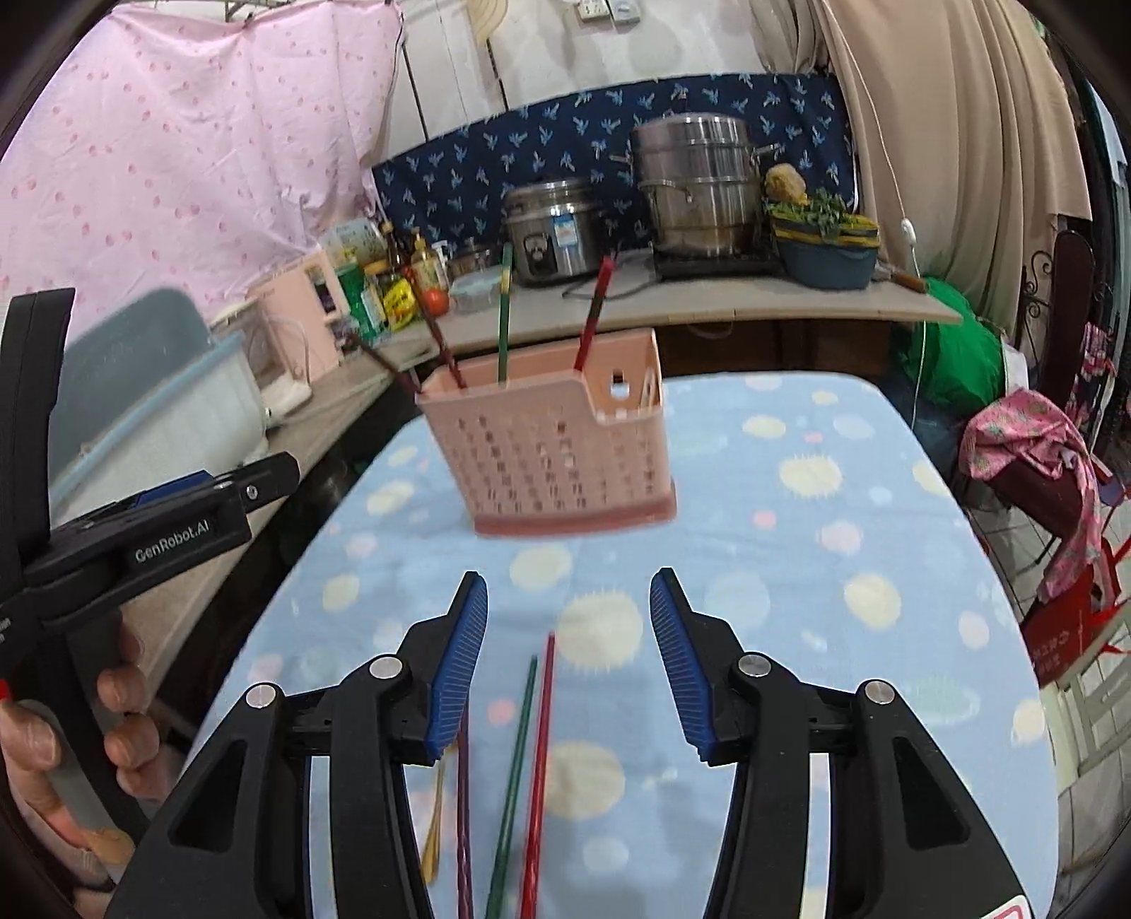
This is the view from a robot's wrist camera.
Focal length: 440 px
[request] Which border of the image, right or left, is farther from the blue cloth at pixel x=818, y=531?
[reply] Left.
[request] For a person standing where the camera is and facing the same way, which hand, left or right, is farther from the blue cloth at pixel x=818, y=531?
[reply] Left.
